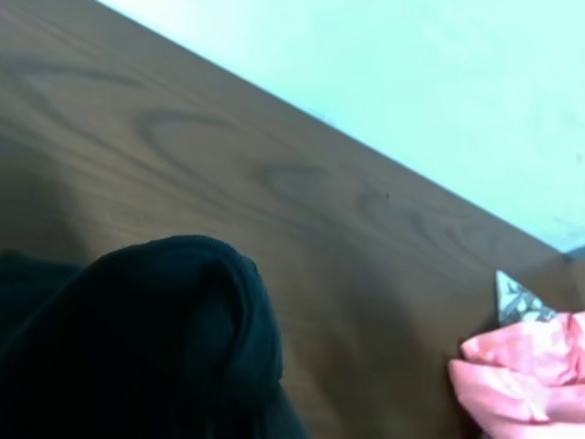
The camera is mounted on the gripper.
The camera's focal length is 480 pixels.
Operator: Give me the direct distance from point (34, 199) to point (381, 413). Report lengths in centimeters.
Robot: 28.7 centimeters
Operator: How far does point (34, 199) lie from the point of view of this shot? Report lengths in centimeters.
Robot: 24.4 centimeters
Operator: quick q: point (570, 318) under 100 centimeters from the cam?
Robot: Yep
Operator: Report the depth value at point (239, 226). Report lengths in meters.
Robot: 0.350 meters
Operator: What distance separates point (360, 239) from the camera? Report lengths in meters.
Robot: 0.460 meters
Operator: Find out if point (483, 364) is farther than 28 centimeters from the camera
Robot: Yep
